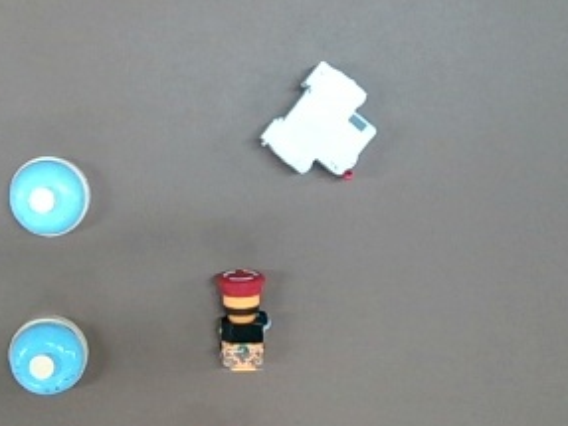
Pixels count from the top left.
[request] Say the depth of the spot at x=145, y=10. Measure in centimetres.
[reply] 60 cm
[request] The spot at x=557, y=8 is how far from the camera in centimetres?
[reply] 63 cm
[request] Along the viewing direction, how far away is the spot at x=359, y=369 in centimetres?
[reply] 65 cm
